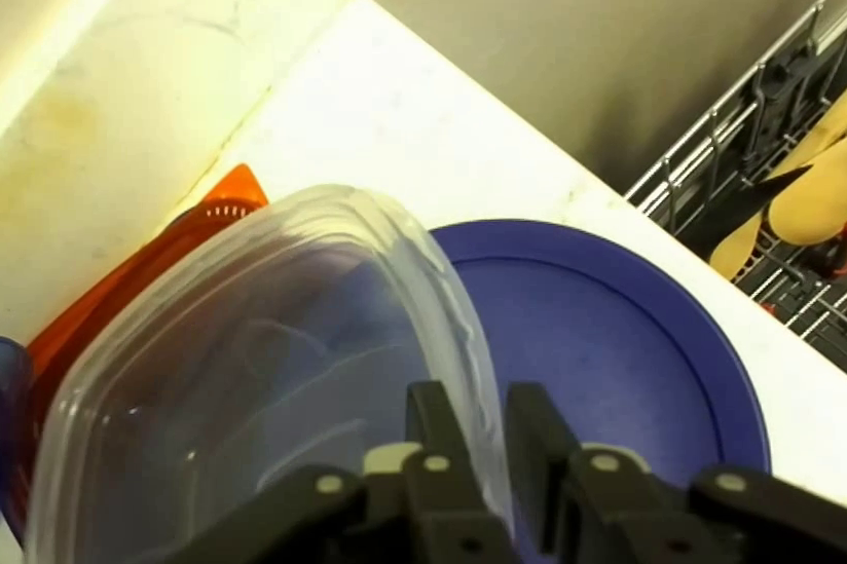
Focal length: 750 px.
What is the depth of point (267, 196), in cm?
38.2
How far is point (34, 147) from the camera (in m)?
0.317
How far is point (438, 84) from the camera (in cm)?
36.1
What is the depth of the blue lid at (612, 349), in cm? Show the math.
True size ≈ 14.5 cm
Edges: (438, 230), (768, 456)
Apparent size = √((768 - 438)² + (456 - 230)²) = 400 px
Depth = focal length · true size / apparent size = 750 · 14.5 / 400 = 27.2 cm
